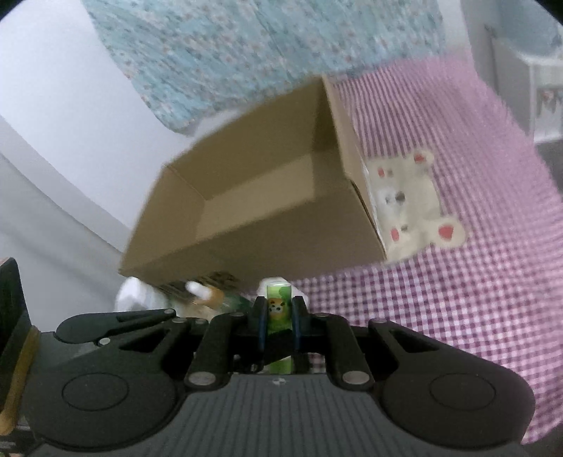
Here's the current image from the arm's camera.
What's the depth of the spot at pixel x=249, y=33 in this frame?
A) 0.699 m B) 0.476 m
A)
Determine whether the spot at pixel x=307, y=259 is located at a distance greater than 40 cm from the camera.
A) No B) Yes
A)
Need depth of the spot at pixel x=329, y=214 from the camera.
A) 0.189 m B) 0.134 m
A)
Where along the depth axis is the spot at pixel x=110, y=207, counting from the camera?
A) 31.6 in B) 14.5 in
A)
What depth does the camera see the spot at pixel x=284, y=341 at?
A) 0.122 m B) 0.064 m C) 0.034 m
A)
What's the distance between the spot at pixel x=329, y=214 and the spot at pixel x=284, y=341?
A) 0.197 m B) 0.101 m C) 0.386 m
B)
